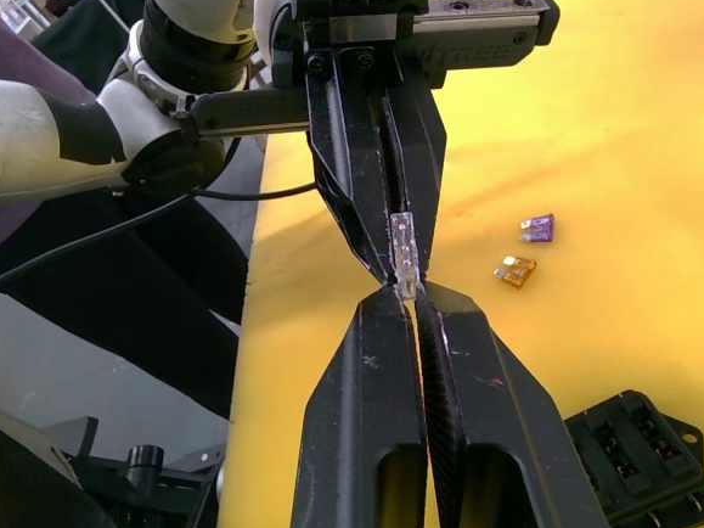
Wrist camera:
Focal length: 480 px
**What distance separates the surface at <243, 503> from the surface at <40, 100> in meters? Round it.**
Measured point to point, the surface at <243, 503> and the surface at <40, 100> are 0.25 metres apart.

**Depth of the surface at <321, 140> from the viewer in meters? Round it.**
The camera sees the surface at <321, 140> at a depth of 0.12 metres.

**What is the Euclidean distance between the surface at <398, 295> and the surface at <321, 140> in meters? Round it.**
The distance of the surface at <398, 295> from the surface at <321, 140> is about 0.05 metres.

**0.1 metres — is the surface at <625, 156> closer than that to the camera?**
no

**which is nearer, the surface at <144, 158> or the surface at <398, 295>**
Comparing the surface at <144, 158> and the surface at <398, 295>, the smaller distance from the camera belongs to the surface at <398, 295>.

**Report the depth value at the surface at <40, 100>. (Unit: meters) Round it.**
The picture puts the surface at <40, 100> at a depth of 0.25 metres.

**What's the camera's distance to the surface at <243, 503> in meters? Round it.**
The surface at <243, 503> sits 0.26 metres from the camera.

